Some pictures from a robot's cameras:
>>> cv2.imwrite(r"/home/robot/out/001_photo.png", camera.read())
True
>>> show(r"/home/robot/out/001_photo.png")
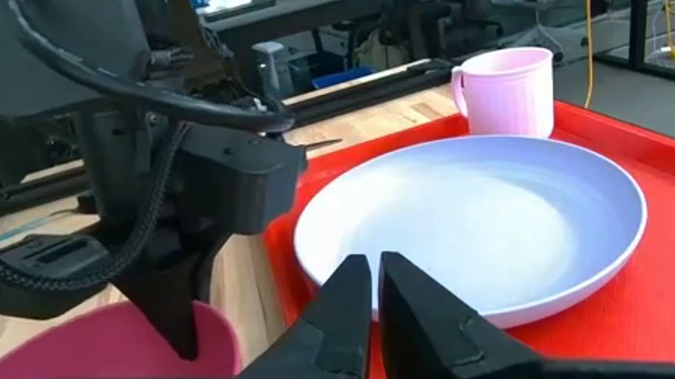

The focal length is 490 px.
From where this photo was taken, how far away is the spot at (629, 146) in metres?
0.455
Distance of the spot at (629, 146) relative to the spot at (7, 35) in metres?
0.483
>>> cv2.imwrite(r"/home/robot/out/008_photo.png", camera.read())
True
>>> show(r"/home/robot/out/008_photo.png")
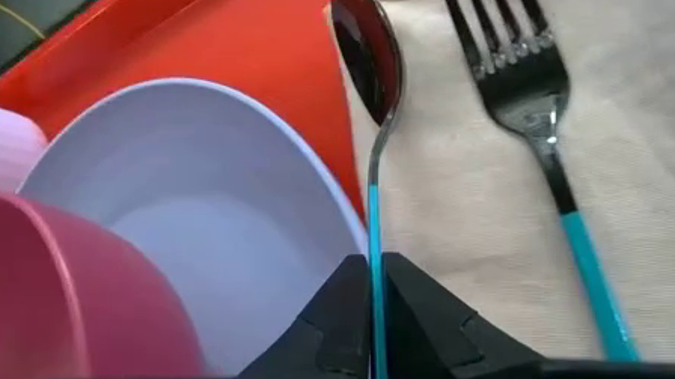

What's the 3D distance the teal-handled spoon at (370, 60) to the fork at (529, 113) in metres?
0.052
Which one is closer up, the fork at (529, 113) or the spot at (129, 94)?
fork at (529, 113)
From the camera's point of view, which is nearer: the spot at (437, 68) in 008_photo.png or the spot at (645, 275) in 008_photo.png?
spot at (645, 275) in 008_photo.png
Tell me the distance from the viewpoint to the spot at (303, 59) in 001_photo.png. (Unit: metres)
3.862
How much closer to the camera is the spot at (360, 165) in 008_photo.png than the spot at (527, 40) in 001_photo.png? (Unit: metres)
3.649
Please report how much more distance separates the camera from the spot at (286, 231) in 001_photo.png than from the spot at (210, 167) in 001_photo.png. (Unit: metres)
0.246
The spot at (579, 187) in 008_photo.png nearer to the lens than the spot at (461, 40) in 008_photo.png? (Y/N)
Y
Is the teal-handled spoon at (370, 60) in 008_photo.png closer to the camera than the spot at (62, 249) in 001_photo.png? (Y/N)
Y
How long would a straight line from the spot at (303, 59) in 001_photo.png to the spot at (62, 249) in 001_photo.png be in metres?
3.822
